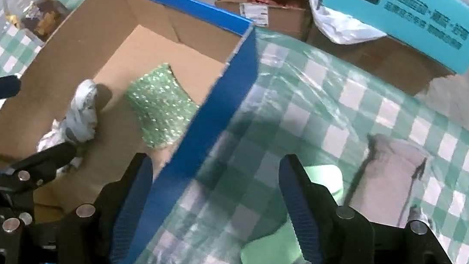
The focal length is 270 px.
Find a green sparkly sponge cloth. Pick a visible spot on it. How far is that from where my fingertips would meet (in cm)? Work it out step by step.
Where the fingertips would meet: at (217, 166), depth: about 12.9 cm
Green sparkly sponge cloth: at (162, 107), depth: about 32.7 cm
Ahead = object depth - fingertip depth = 32.7 - 12.9 = 19.8 cm
Right of the fingertips: about -6.7 cm
Down from the fingertips: about -1.9 cm
Total distance = sqrt(ahead^2 + right^2 + down^2) = sqrt(19.8^2 + (-6.7)^2 + (-1.9)^2) = 21.0 cm
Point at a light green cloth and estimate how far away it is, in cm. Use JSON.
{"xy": [265, 257], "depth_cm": 25.5}
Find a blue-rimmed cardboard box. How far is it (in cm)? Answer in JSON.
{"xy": [131, 27], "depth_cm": 40.3}
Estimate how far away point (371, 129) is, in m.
0.30
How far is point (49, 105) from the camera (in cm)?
32.4
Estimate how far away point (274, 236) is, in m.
0.27
